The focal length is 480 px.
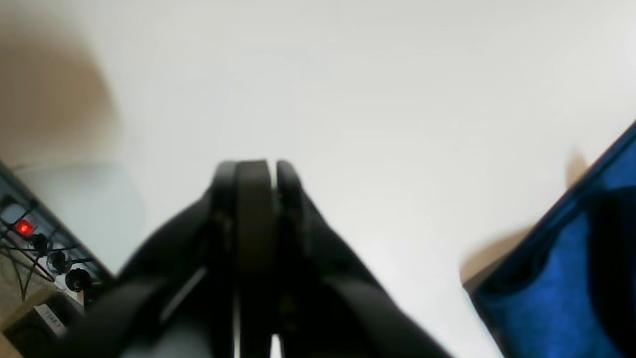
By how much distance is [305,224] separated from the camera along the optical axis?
9.7 cm

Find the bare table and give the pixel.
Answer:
(296, 26)

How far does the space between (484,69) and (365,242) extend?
89 mm

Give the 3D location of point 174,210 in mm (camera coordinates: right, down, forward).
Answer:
(-52, 11, 168)

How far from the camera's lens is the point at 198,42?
177mm

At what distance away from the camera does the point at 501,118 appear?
0.215 m

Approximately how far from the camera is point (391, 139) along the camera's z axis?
198mm

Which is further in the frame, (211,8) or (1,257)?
(1,257)

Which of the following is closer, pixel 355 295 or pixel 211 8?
pixel 355 295

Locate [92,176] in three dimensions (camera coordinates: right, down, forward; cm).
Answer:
(-7.8, -0.1, 15.9)

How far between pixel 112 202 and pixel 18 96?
48 mm

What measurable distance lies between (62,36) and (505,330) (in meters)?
0.203

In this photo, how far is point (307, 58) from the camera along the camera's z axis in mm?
190

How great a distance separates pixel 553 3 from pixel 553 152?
0.212 ft

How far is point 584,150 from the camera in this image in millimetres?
228

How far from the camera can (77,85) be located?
0.161 meters

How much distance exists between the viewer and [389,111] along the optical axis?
0.199 m

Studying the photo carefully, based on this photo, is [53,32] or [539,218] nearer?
[53,32]
